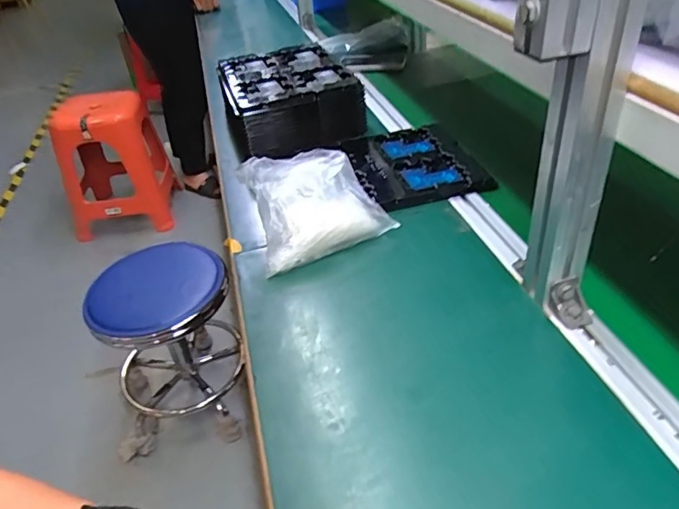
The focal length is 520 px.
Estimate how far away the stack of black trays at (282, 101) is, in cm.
94.7
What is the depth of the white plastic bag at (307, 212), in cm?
64.6
